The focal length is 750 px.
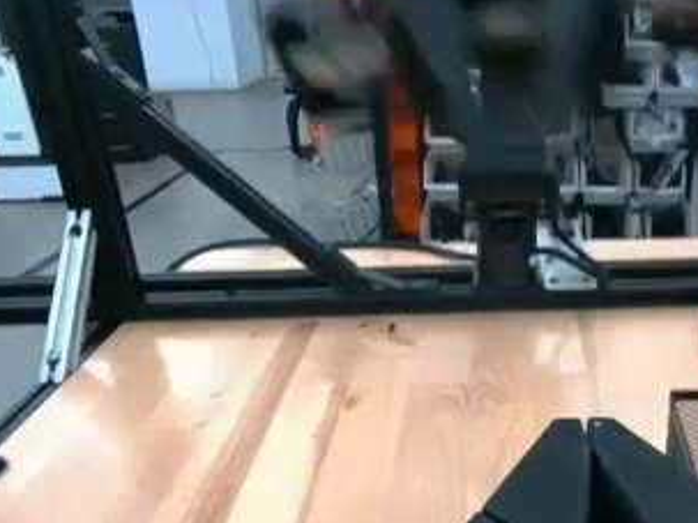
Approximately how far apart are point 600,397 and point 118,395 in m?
0.358

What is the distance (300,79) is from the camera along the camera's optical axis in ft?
1.030

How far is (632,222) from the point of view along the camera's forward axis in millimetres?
2074

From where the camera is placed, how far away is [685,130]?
1.952m

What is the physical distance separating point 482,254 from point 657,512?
613 millimetres

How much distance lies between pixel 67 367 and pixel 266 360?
0.497 ft

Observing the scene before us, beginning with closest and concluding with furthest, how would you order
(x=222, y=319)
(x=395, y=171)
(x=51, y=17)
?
(x=51, y=17) → (x=222, y=319) → (x=395, y=171)

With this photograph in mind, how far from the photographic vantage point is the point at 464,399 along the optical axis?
1.764 ft

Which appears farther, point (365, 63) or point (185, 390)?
point (185, 390)

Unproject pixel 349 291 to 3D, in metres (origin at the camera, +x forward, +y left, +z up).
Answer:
(0.689, -0.003, -0.028)

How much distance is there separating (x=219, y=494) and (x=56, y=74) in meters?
0.361

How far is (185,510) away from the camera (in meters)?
0.462

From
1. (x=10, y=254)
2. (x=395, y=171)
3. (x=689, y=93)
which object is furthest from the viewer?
(x=10, y=254)

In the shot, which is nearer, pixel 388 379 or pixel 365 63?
pixel 365 63

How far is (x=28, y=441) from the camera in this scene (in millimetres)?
553

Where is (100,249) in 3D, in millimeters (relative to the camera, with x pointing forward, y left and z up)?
(692, 204, 8)

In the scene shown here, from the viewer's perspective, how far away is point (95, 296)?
0.700 m

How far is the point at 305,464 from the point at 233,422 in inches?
3.07

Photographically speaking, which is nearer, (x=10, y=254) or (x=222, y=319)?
(x=222, y=319)

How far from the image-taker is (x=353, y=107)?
323 millimetres

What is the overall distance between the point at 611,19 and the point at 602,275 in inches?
16.54

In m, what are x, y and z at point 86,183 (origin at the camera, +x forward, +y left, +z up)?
(0.674, 0.208, 0.062)

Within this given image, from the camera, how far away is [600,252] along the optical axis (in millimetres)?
769
